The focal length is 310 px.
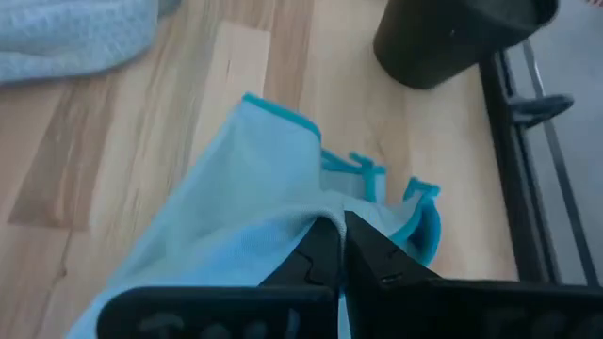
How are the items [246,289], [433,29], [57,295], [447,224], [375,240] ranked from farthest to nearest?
[447,224], [433,29], [57,295], [375,240], [246,289]

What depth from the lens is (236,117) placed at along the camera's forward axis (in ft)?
0.71

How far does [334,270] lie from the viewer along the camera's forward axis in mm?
65

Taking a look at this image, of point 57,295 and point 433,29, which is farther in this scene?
point 433,29

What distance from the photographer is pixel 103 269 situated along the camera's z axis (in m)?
0.17

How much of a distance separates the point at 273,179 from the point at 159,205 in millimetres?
74

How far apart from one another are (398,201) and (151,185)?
0.18 metres

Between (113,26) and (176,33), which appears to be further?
(176,33)

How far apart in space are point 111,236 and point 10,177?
0.07 m

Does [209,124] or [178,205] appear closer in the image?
[178,205]

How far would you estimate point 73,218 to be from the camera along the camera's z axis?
17.8 cm

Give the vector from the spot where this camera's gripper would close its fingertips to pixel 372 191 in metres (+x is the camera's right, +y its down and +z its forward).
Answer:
(0.041, -0.004, 0.114)

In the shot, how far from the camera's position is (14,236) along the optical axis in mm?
168

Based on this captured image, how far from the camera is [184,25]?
9.69 inches

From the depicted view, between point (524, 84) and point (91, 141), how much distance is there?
15.10 inches

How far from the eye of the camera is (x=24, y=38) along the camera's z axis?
0.18m

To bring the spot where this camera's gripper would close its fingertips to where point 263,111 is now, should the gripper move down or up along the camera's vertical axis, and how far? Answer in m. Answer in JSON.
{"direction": "up", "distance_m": 0.062}

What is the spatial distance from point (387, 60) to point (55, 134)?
264 millimetres

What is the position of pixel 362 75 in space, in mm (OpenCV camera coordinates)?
(55, -88, 280)

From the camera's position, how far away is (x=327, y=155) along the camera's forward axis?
0.24m

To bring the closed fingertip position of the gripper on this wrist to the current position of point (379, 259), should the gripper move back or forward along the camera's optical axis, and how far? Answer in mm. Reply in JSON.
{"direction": "back", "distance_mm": 40}

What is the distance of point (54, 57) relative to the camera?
0.19 m

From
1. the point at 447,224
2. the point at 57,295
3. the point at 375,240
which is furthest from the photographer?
the point at 447,224

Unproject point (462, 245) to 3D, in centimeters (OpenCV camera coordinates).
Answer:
(13.0, 5.9, 24.6)

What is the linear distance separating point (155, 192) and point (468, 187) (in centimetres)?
25.2

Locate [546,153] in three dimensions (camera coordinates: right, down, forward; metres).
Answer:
(0.253, -0.019, 0.312)

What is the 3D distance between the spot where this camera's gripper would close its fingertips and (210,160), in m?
0.12
